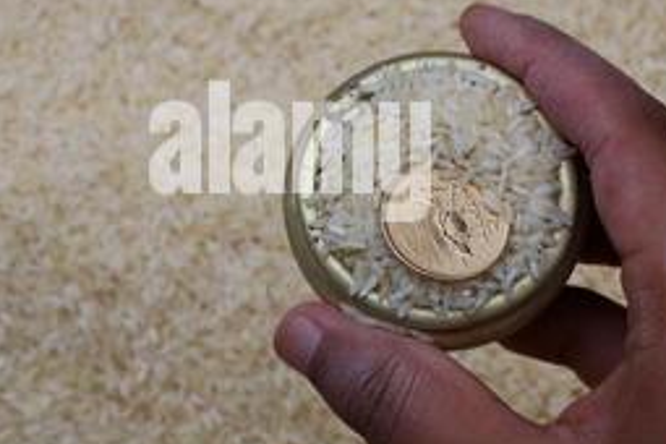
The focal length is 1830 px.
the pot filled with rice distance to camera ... 33.9 cm
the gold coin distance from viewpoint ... 33.7 cm
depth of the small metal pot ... 33.6 cm
